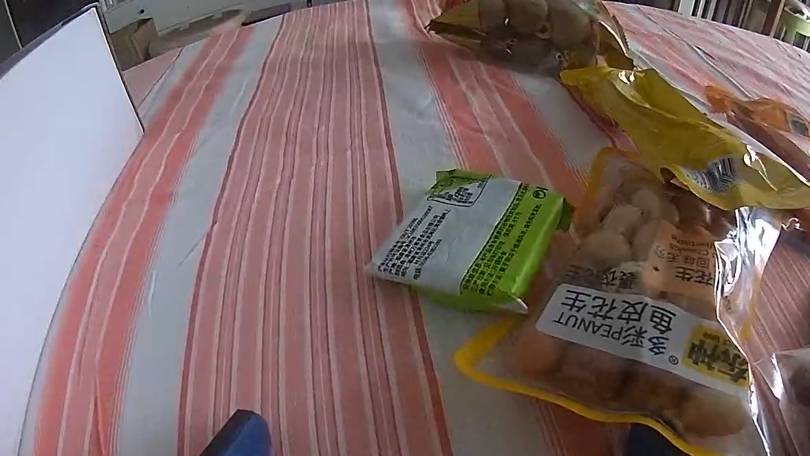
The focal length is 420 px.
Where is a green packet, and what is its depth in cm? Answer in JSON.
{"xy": [473, 243], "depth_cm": 13.5}
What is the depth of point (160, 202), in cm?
17.1
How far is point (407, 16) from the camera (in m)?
0.31
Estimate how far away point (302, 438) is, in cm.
11.0
